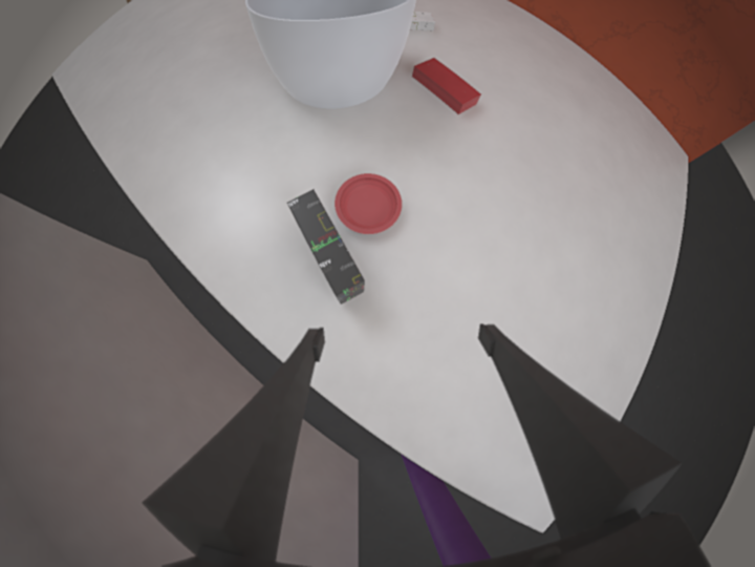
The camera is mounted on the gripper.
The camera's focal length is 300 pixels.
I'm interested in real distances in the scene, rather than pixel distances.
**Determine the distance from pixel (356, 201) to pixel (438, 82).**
18 centimeters.

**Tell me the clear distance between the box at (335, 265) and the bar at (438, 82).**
20 centimeters.

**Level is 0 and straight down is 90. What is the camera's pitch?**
80 deg.

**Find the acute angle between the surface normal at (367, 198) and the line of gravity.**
0 deg.

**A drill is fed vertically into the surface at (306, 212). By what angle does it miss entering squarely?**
0 deg.

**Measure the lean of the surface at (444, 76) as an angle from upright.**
90 deg.

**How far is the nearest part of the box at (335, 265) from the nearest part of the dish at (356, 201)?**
1 centimeter.

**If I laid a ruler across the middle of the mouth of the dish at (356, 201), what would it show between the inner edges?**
5 centimeters.

